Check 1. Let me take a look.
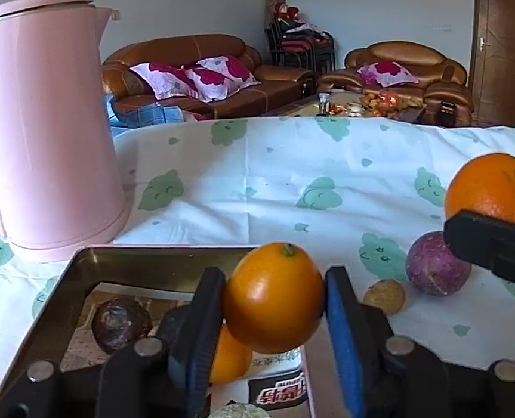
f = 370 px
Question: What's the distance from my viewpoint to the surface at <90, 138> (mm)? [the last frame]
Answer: Roughly 295 mm.

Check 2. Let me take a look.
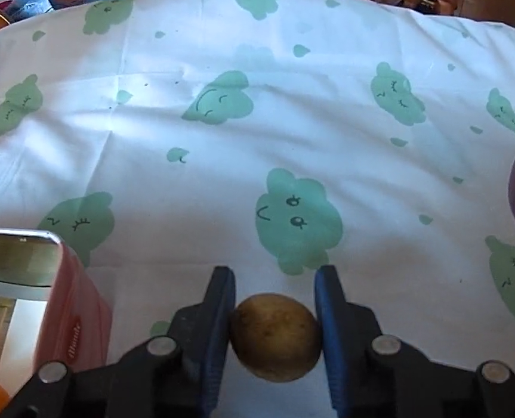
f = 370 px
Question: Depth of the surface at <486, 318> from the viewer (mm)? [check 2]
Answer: Roughly 143 mm.

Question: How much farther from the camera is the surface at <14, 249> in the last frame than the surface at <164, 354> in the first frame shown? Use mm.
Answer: 45 mm.

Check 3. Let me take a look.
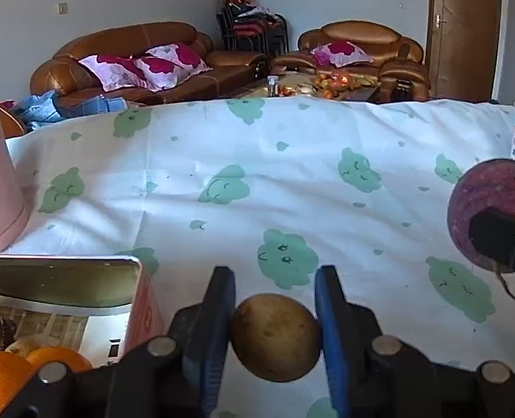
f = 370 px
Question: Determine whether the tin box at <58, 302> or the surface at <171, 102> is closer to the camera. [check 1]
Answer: The tin box at <58, 302>.

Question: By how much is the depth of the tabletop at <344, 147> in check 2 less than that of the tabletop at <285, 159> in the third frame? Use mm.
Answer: 168 mm.

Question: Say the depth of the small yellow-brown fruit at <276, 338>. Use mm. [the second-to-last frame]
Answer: Roughly 96 mm.

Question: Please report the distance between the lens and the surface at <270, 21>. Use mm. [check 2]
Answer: Roughly 277 mm.

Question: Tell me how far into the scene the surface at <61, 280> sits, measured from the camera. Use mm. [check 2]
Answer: Roughly 104 mm.

